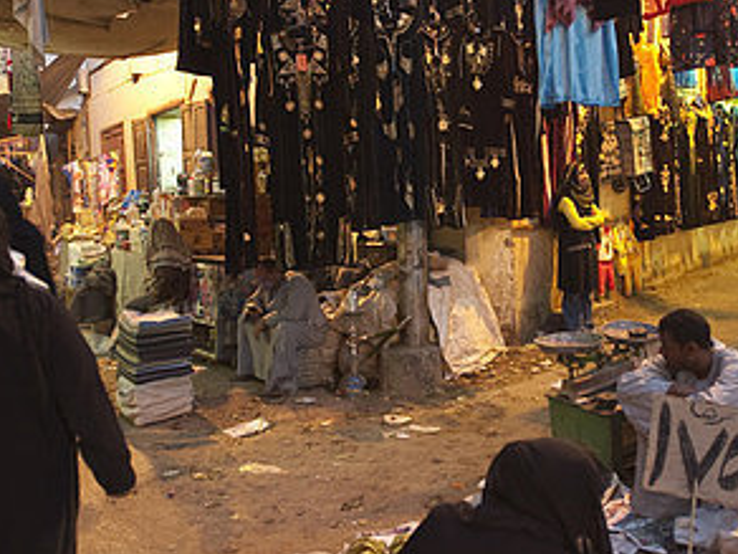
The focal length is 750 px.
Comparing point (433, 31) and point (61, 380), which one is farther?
point (433, 31)

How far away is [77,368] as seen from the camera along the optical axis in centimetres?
236

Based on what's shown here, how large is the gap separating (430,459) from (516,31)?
12.8ft

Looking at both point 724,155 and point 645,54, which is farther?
point 724,155

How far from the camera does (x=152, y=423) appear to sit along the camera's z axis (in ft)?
21.0

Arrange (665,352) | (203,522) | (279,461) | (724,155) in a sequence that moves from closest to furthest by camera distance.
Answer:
(665,352), (203,522), (279,461), (724,155)

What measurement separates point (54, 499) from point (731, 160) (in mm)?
11695

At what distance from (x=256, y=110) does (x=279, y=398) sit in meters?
2.63

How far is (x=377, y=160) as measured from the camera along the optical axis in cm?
635

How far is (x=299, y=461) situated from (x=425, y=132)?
9.69ft

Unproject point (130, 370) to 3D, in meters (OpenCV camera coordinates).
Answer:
(-1.97, 0.76, 6.39)

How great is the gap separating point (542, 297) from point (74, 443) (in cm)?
682

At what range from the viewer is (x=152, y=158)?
14.5 meters

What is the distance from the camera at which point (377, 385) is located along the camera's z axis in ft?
23.5

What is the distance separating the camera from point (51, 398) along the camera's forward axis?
7.69 ft

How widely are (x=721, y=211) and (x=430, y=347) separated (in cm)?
677

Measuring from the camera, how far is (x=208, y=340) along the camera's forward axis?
8.94m

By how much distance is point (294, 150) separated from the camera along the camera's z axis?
6098 mm

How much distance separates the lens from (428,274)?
7192 mm

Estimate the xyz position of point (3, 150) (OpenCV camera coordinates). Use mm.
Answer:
(-7866, -2775, 16506)

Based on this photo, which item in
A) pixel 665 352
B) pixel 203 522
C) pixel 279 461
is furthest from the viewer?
pixel 279 461

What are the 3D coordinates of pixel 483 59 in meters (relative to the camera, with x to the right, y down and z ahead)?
(1.06, -1.99, 6.66)
